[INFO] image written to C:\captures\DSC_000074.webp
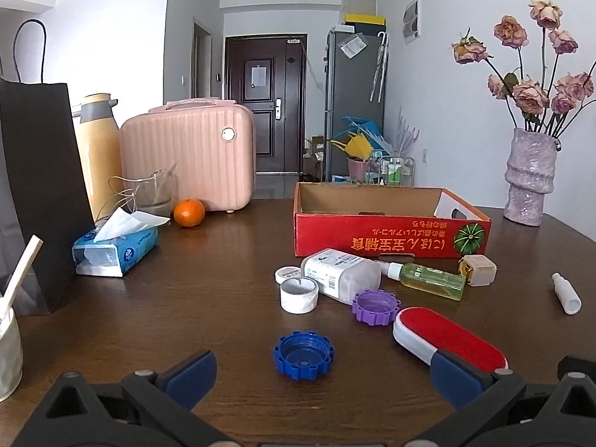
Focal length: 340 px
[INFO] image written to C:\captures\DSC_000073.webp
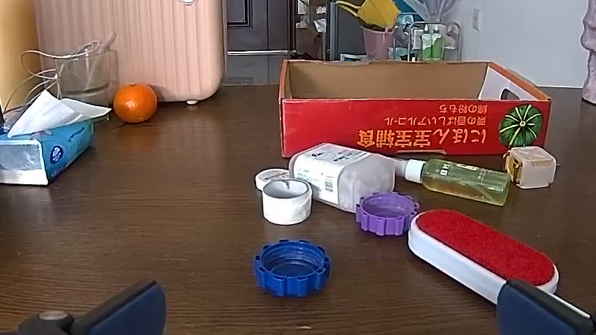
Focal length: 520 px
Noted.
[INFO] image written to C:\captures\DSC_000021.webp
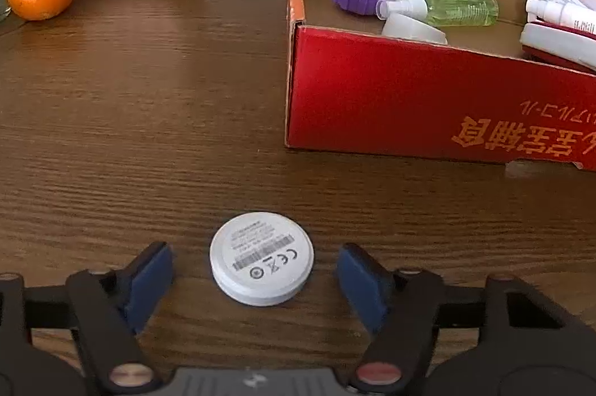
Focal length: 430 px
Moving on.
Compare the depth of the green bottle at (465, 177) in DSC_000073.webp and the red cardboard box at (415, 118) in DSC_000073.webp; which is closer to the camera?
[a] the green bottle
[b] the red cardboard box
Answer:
a
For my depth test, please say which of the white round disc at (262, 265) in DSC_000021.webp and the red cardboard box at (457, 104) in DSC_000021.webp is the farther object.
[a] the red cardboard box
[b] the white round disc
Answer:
a
